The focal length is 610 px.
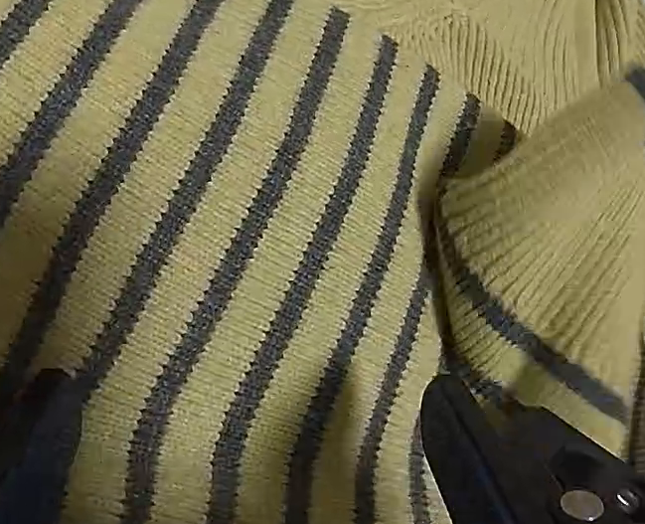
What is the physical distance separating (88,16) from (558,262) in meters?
0.13

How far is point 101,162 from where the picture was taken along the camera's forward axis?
0.12 meters

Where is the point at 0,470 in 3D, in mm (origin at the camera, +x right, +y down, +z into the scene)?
(-46, 31, 76)

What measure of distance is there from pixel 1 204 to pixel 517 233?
0.12 meters

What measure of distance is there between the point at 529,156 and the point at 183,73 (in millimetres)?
92

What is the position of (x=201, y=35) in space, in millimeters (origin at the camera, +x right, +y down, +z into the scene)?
(-30, -57, 145)

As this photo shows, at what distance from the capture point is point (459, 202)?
160mm

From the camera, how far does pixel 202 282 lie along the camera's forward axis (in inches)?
5.15

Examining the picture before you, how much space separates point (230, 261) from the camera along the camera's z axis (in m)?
0.14

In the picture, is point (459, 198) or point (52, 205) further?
point (459, 198)

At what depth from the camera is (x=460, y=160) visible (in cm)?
18.2

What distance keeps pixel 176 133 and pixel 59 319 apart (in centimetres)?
5.0

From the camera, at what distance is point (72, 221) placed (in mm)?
117

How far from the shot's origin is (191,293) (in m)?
0.13

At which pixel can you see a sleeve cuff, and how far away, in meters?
(553, 230), 0.153 meters

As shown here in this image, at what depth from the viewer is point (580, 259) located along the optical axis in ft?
0.51
